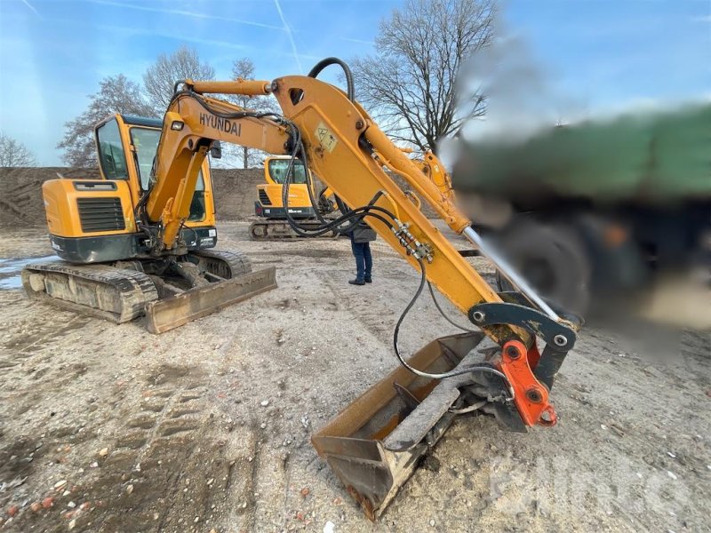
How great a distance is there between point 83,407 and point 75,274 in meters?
2.56

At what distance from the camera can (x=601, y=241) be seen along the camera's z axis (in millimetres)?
3818

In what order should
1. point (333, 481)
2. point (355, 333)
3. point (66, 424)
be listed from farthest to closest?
1. point (355, 333)
2. point (66, 424)
3. point (333, 481)

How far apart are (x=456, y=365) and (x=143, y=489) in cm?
230

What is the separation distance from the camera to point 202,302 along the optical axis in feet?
15.4

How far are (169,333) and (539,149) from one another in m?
4.95

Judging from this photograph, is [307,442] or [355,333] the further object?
[355,333]

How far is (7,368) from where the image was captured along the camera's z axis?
137 inches

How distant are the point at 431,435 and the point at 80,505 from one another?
2.05 meters

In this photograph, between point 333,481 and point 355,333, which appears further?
point 355,333

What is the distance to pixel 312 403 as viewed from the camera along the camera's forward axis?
291 centimetres

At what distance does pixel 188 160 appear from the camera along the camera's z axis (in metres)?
4.50

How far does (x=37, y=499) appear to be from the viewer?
80.5 inches

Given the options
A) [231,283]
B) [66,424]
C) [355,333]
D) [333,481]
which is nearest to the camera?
[333,481]

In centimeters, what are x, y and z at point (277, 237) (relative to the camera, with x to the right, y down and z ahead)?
(-284, -105, 1295)

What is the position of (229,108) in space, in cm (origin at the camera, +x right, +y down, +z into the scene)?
(-130, -164, 368)

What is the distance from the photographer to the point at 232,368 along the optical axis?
11.5 ft

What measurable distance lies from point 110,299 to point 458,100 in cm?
2163

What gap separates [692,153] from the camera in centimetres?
318

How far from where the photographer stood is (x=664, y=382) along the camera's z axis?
129 inches

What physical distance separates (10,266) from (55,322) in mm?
5857

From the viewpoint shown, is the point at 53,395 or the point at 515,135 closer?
the point at 53,395

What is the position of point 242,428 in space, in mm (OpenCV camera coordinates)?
(-837, 1198, 2623)
